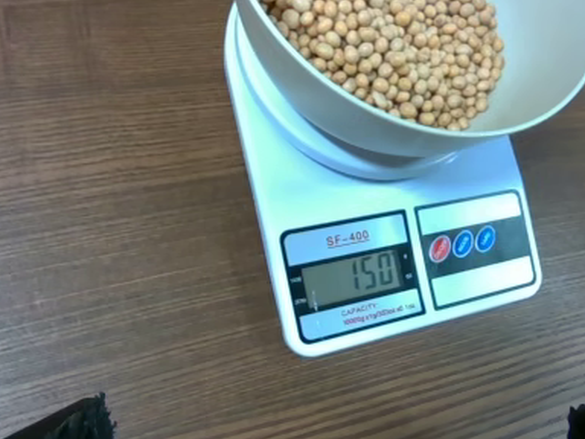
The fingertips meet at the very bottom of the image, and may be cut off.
Is the gripper going to be short of the scale at pixel <306, 200> even after moving 0.08 m in the direction it points?
Answer:
Yep
how far forward must the claw go to be level with the display at pixel <352, 273>
Answer:
Roughly 0.148 m
Say whether the scale at pixel <306, 200> is left of the gripper.
Answer:
Yep
Does the direction the gripper faces take it within 0.026 m of the display at pixel <352, 273>?
Answer:
Nope
